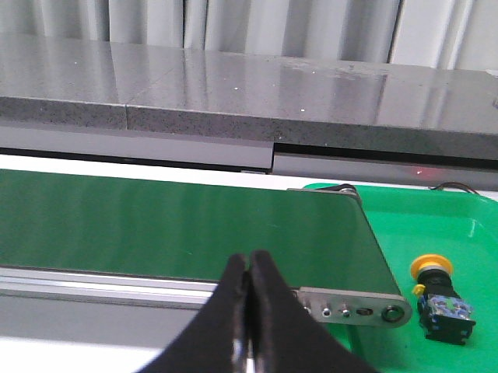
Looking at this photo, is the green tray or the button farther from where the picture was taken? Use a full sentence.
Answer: Between the button and the green tray, the one that lies farther from the camera is the green tray.
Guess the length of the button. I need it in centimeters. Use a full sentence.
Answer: The true length of the button, not its pixel size, is 8.3 centimeters.
